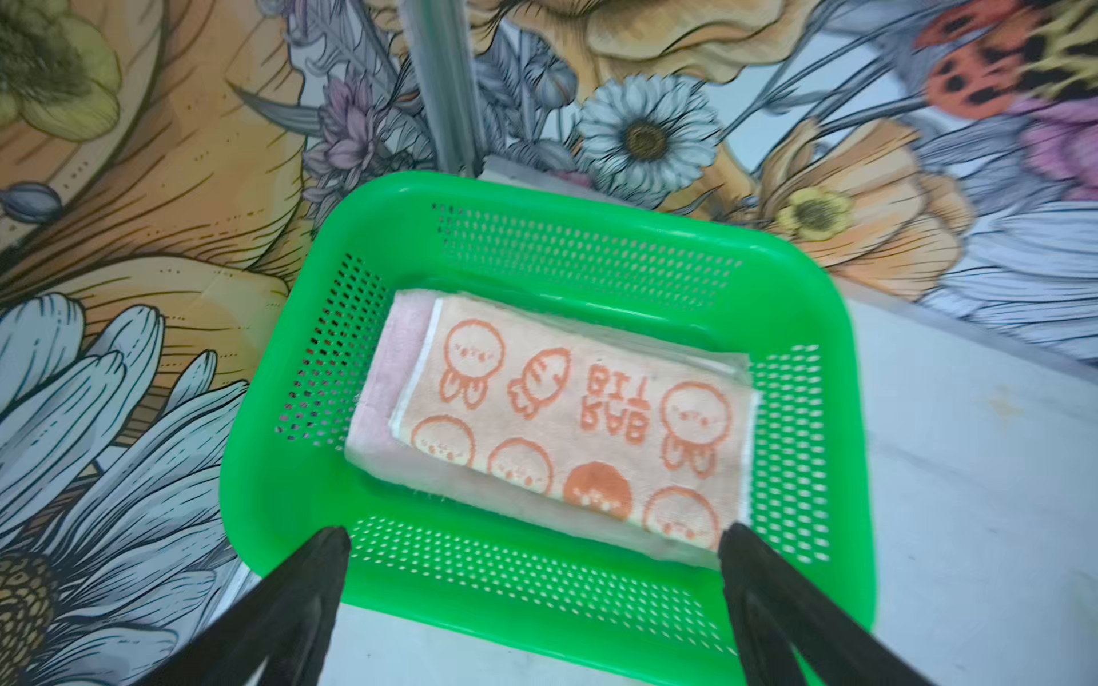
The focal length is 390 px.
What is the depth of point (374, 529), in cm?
26.6
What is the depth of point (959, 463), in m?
0.32
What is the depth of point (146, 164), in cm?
17.9
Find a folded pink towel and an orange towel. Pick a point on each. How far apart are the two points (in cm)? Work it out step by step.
Folded pink towel: pixel (386, 386), depth: about 30.4 cm
Orange towel: pixel (571, 416), depth: about 29.8 cm
Gap across the image: about 14.6 cm
Depth gap = 30.4 - 29.8 = 0.6 cm
Distance = sqrt(gap across the image^2 + depth gap^2) = sqrt(14.6^2 + 0.6^2) = 14.6 cm
